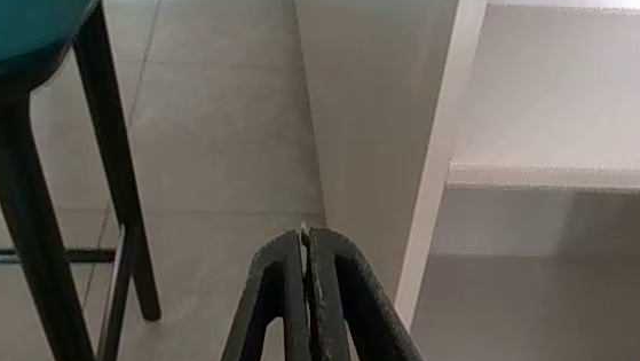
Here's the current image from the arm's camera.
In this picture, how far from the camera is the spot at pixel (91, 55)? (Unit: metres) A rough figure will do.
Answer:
~0.80 metres
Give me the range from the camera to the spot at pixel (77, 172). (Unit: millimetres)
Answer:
~1358 millimetres
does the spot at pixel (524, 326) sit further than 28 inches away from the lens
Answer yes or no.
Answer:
Yes
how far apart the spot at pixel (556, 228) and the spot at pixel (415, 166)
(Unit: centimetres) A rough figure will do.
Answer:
~52 centimetres
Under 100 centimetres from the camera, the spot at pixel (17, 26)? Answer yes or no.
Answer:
Yes
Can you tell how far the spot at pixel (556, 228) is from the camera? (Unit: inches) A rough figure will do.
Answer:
~41 inches
